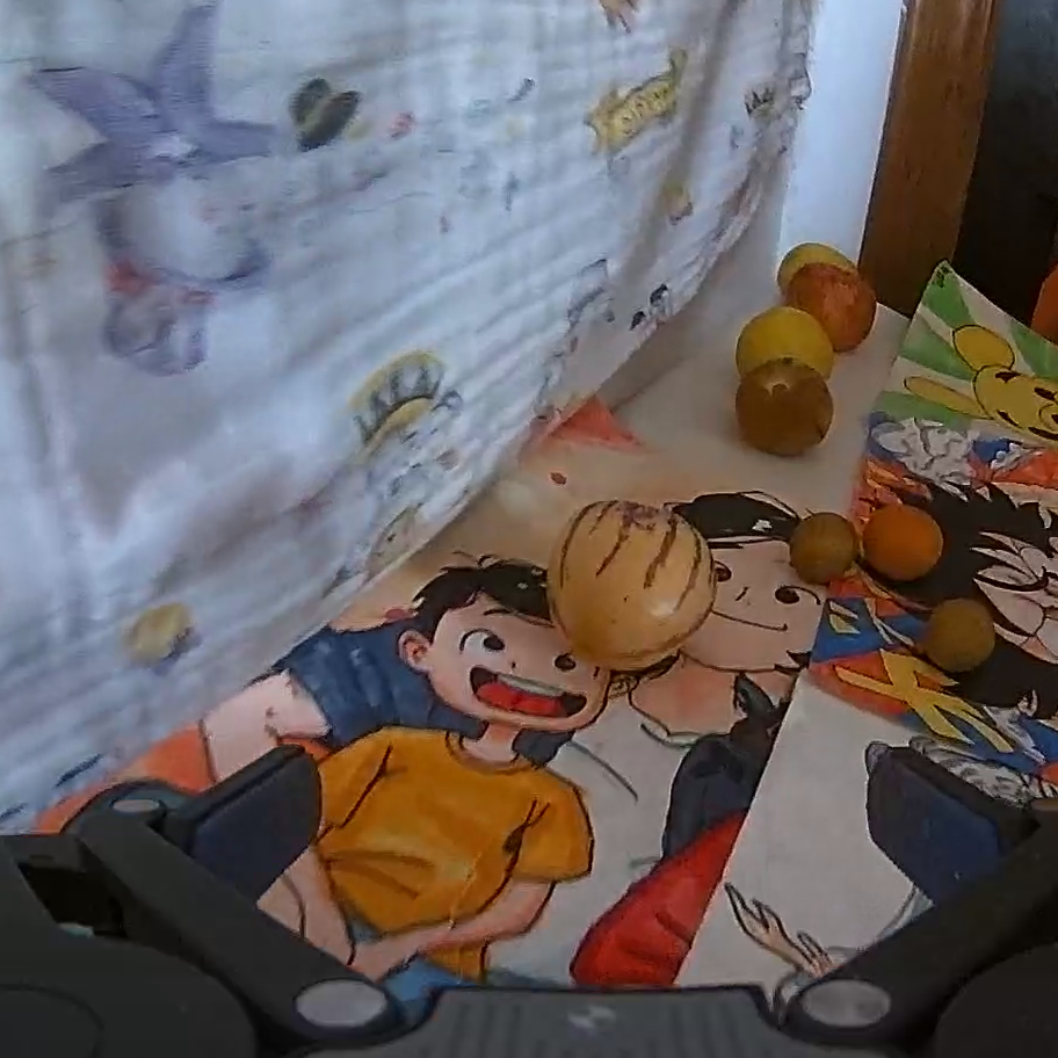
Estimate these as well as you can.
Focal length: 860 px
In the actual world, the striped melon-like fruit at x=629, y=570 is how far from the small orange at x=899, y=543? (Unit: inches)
5.4 inches
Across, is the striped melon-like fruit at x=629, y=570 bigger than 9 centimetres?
No
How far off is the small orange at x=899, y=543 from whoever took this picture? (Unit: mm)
327 millimetres
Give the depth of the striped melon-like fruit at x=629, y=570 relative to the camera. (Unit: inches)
9.7 inches
